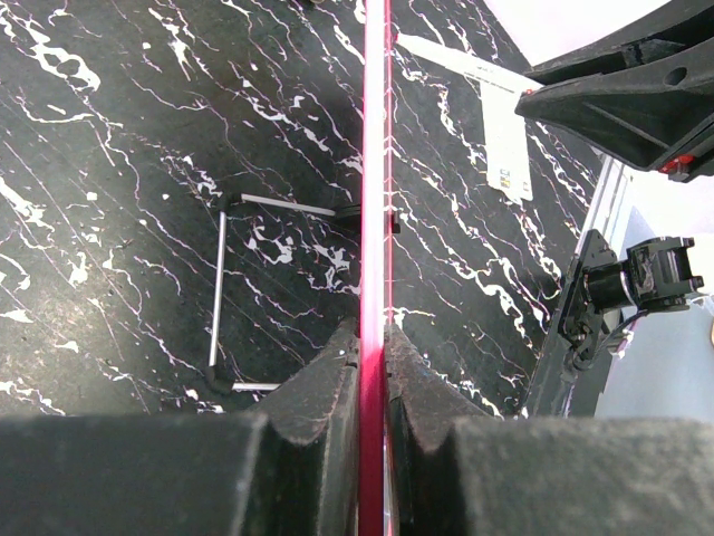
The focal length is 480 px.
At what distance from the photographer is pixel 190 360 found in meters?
0.35

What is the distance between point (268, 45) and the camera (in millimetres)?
452

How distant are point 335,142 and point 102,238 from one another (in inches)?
8.97

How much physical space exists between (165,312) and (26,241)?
0.09 meters

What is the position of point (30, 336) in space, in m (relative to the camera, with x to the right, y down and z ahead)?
(-0.198, 0.042, 0.299)

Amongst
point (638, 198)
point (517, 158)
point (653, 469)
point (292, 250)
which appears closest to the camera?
point (653, 469)

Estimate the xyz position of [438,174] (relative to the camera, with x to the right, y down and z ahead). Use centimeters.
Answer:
(9.3, -10.5, 54.4)

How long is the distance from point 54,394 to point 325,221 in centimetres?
24.2

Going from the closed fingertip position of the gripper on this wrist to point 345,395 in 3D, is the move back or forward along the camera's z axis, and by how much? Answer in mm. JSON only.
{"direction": "back", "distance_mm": 62}

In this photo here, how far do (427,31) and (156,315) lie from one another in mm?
472

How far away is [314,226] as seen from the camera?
1.421 ft

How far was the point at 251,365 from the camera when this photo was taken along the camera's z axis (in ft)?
1.22

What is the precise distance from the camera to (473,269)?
53.9 centimetres

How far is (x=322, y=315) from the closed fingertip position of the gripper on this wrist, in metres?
0.27

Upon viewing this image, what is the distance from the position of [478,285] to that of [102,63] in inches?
16.00

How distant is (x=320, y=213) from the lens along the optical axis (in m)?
0.44

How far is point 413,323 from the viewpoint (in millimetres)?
472

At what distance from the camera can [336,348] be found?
4.44 inches

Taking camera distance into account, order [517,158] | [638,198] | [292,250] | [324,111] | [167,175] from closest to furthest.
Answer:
[167,175]
[292,250]
[324,111]
[517,158]
[638,198]

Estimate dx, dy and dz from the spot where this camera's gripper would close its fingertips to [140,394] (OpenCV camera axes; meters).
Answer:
(-0.148, 0.065, 0.175)

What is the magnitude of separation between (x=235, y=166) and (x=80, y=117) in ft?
0.37

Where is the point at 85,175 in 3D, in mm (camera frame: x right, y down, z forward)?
(-187, -63, 338)

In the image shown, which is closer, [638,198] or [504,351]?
[504,351]

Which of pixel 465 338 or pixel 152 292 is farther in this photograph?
pixel 465 338

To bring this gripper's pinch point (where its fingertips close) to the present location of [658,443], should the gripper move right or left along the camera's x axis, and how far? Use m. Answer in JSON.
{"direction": "right", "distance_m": 0.016}

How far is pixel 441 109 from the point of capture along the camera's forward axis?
57.4 centimetres
